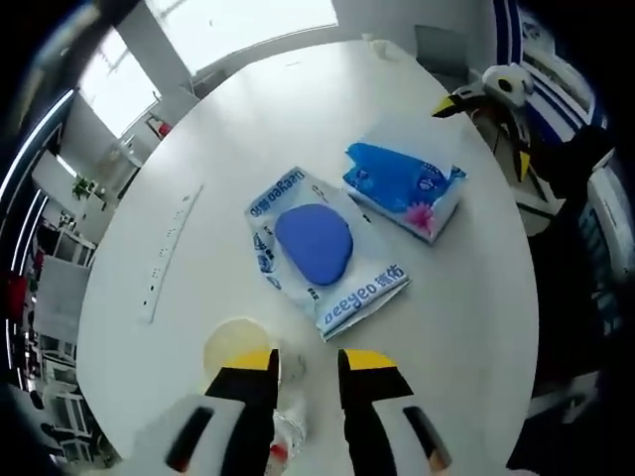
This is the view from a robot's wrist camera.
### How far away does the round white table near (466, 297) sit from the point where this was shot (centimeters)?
17.7 centimeters or so.

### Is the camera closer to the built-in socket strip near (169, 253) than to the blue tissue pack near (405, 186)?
No

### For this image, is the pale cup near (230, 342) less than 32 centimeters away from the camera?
Yes

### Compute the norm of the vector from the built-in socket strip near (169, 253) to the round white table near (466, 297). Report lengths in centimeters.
Roughly 45.8 centimeters in a straight line.

